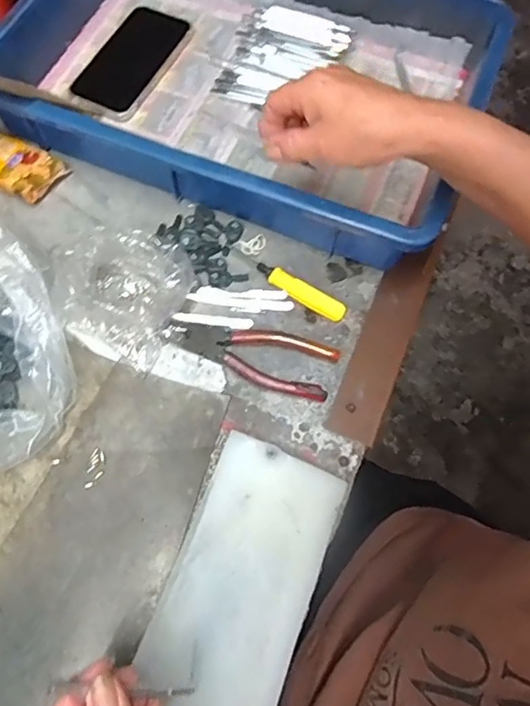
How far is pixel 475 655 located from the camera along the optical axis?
0.860 ft

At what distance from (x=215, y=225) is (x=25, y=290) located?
0.18m

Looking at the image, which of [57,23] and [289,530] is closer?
[289,530]

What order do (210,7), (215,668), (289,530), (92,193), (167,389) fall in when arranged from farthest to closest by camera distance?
(210,7), (92,193), (167,389), (289,530), (215,668)

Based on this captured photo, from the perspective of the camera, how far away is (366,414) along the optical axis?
16.88 inches

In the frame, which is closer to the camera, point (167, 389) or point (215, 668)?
point (215, 668)

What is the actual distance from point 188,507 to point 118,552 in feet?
0.19

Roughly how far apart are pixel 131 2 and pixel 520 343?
0.95 metres

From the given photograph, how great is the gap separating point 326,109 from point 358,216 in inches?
3.66

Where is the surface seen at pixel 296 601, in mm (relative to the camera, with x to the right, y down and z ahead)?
(19, 164, 368)

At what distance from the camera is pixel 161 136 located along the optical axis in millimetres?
507

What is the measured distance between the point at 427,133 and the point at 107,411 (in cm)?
29.8

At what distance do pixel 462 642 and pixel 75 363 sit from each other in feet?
1.05

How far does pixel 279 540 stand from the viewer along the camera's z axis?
0.38 m

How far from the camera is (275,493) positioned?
39.4 cm

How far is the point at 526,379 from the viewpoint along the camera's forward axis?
111.9 centimetres

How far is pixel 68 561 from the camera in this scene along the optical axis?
1.220 ft

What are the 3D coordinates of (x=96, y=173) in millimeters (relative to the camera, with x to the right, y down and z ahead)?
(-164, -174, 496)

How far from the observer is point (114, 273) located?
44.9 centimetres

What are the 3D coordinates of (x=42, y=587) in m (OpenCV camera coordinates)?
(-0.155, 0.163, 0.366)

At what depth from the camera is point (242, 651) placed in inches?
13.85

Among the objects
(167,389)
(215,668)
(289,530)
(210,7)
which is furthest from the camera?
(210,7)
